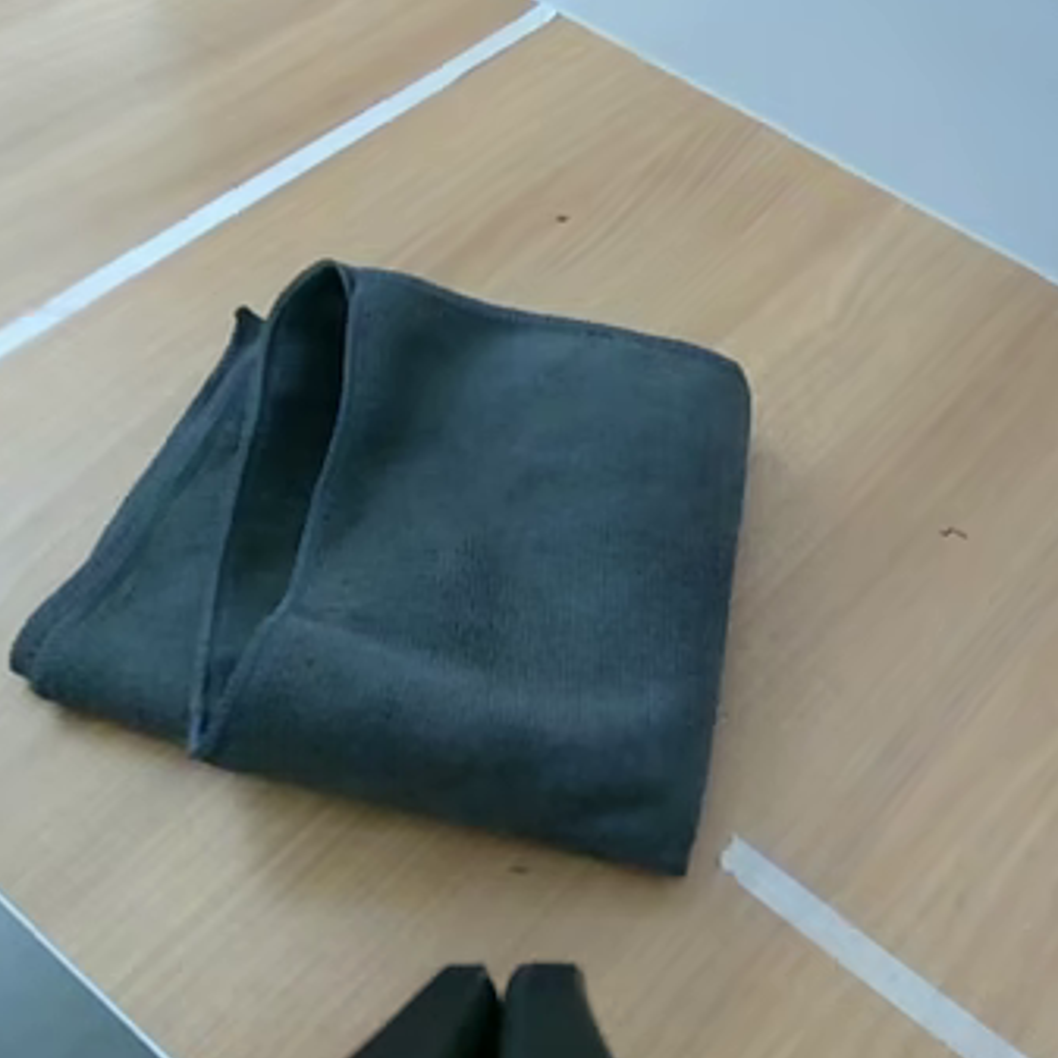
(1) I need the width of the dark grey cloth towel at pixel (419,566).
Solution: I'd say 20.4 cm.
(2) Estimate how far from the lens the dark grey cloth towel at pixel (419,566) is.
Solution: It's 36.5 cm away.
